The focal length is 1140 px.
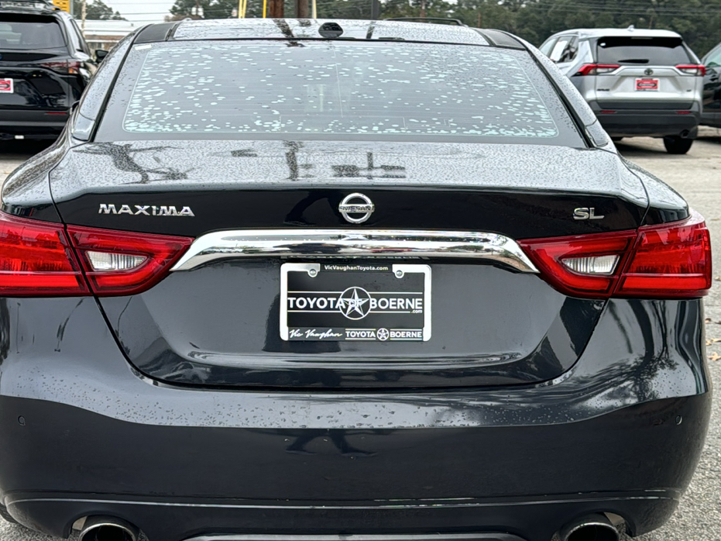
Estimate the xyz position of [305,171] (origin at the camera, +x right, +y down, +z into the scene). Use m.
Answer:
(-0.12, -0.22, 2.59)

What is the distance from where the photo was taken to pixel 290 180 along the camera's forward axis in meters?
2.54

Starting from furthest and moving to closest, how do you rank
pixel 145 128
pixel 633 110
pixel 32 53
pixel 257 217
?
pixel 633 110
pixel 32 53
pixel 145 128
pixel 257 217

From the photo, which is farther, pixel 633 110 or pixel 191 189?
pixel 633 110

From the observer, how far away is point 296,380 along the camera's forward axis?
251 centimetres

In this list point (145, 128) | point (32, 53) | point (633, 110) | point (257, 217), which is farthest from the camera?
point (633, 110)

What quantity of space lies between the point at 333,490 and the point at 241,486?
0.67ft

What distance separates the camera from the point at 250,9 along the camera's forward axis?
193 ft

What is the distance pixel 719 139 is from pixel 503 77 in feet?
56.6

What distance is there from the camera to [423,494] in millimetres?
2533

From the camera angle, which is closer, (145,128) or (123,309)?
(123,309)

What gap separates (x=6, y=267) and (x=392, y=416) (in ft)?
3.10

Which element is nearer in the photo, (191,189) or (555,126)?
(191,189)

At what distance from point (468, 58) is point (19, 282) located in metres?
1.74

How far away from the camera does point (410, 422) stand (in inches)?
98.1

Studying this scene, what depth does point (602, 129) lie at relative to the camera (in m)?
3.29

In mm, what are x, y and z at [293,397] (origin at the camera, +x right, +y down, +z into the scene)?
(-148, 279, 2502)

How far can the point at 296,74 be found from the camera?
3.47 meters

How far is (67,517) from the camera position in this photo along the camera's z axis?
2613 millimetres

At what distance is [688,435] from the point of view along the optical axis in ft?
8.80

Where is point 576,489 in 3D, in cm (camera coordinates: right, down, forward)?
(49, 50, 258)

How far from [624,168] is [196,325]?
118 centimetres

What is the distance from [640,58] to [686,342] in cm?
1415
